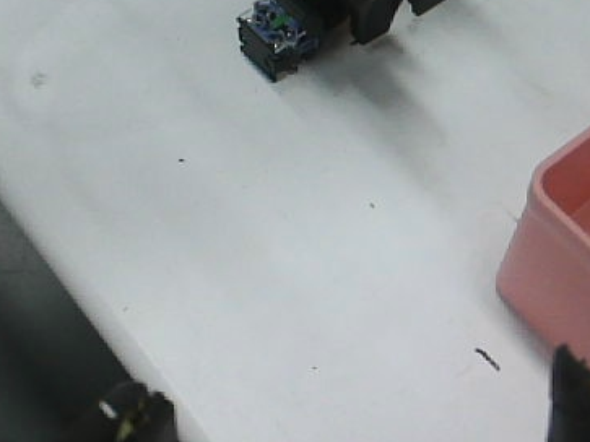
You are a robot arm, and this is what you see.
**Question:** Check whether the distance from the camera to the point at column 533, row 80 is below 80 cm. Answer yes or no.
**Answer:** Yes

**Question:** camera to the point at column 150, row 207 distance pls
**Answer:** 42.5 cm

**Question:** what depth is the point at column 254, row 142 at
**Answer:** 44.9 cm

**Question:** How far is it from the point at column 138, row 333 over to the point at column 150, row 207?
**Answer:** 7.0 cm

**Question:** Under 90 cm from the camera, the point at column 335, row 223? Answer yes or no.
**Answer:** Yes

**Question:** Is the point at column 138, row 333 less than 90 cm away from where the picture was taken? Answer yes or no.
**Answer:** Yes

